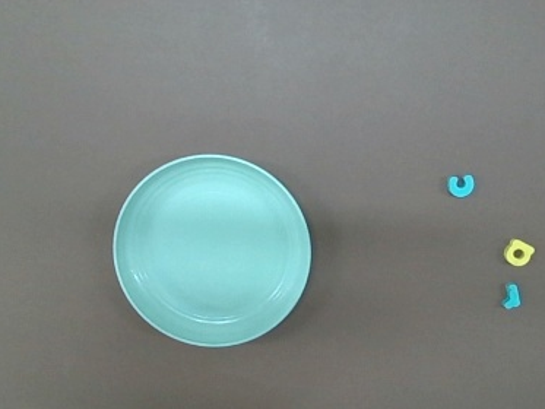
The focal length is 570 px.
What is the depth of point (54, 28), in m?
0.551
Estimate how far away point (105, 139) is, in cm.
57.1
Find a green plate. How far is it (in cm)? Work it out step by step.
Pixel: (214, 250)
Opposite edges: (113, 251), (311, 251)
Size in pixels = 311 − 113 = 198 px
Actual size ≈ 19.9 cm
Depth = focal length × actual size / size in pixels = 570 × 19.9 / 198 = 57.3 cm
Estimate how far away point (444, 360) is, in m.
0.602
